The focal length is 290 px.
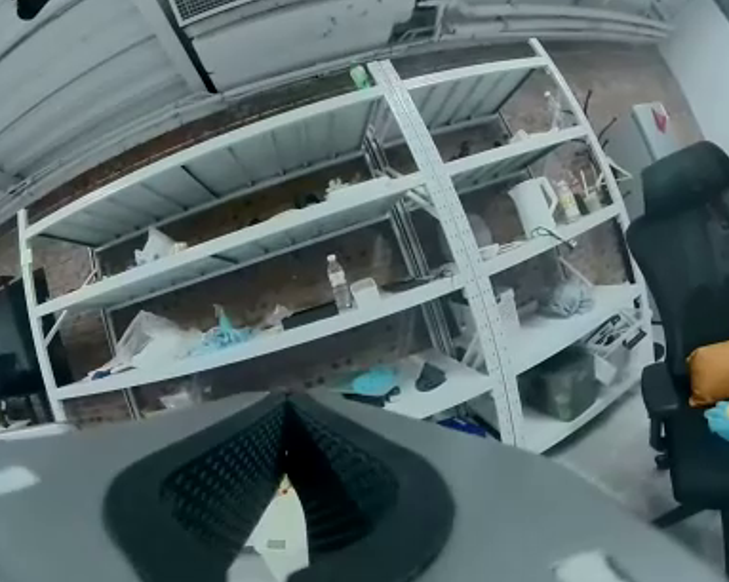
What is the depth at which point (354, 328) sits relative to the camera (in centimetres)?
163.6

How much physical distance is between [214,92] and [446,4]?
157.7cm

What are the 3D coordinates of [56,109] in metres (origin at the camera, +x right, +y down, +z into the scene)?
(-1.974, -1.177, 0.947)

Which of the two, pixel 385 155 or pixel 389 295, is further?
pixel 385 155

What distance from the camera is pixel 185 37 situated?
99.5 cm

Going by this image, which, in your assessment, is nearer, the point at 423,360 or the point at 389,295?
the point at 389,295

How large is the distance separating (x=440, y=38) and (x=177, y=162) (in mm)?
1827

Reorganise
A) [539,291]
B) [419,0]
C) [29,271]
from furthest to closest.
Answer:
[539,291] > [419,0] > [29,271]

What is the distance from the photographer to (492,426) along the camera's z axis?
4.592ft

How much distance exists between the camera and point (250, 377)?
5.140 ft

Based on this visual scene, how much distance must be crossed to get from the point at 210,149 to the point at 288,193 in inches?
25.81

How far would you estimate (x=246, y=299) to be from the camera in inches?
61.06

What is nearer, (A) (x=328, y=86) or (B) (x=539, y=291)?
(A) (x=328, y=86)

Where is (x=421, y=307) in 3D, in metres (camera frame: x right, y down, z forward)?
(0.323, 0.093, 1.668)

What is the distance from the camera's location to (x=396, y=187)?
3.377 ft

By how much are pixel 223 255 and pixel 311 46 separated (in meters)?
1.325

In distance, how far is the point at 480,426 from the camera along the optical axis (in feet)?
4.422

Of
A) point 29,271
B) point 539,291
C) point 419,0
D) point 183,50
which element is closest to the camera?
point 29,271

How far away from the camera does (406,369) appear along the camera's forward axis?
1.407m

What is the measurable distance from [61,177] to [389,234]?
239.3cm

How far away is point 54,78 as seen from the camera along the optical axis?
2.493 feet

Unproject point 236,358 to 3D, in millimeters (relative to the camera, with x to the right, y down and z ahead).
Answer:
(-450, 257, 967)

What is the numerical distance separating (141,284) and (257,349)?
25.50 inches
